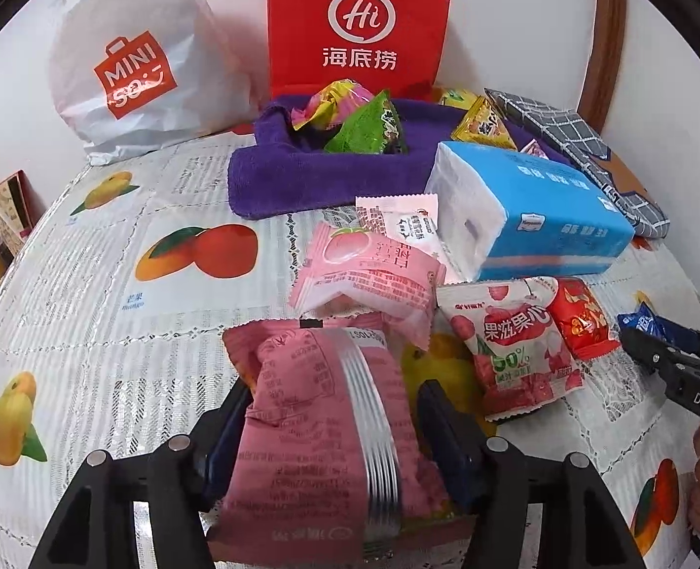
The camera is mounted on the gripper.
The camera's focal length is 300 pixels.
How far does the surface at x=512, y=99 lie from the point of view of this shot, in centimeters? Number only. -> 41.2
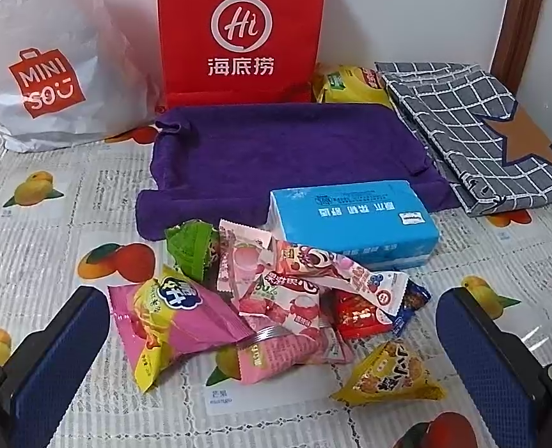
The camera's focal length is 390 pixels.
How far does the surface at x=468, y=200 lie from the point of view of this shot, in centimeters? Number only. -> 46.3
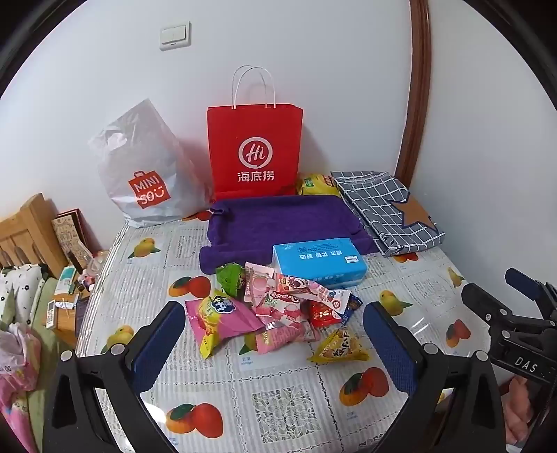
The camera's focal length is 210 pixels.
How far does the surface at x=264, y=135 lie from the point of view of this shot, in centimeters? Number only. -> 46.9
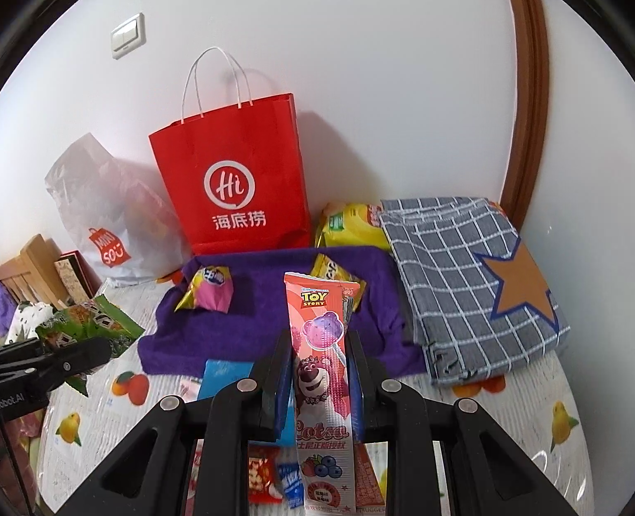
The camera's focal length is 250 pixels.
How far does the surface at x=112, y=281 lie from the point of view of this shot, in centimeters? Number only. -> 42.9
